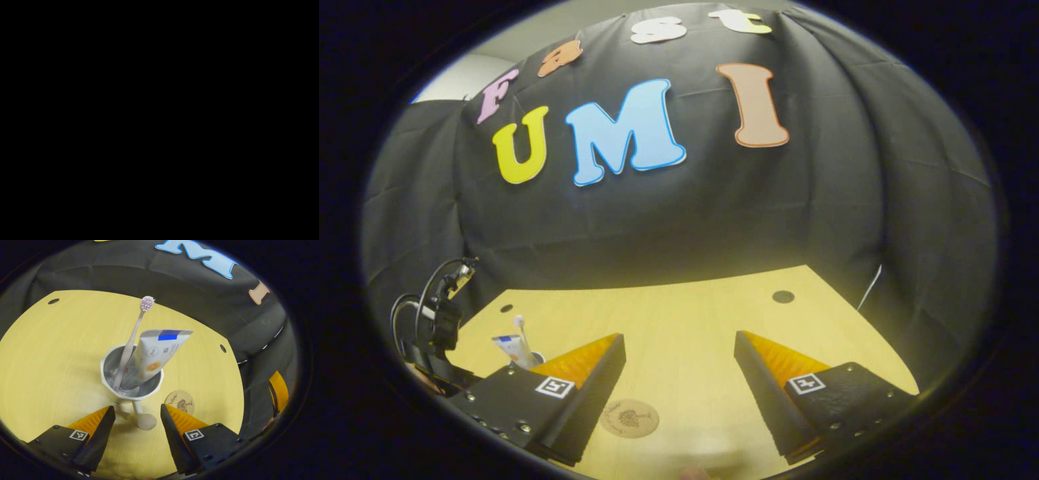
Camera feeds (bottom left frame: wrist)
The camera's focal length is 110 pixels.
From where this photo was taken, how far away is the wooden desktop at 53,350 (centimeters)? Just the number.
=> 17.1
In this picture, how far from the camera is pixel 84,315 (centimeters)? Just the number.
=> 26.3
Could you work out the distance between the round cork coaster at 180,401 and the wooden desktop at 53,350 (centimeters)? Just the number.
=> 38.6
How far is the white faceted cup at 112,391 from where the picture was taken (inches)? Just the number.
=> 4.3
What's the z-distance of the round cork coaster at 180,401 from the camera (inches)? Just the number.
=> 10.7
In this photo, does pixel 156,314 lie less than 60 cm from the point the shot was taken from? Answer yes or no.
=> Yes.
